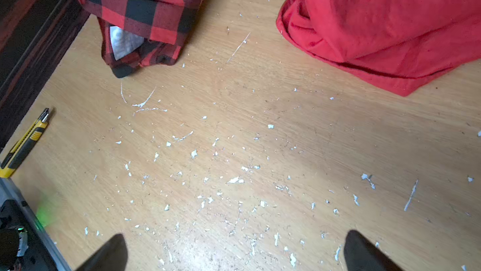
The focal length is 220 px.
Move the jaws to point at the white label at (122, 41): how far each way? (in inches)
6.6 inches to the left and 0.9 inches up
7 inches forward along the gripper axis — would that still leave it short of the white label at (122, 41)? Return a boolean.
true
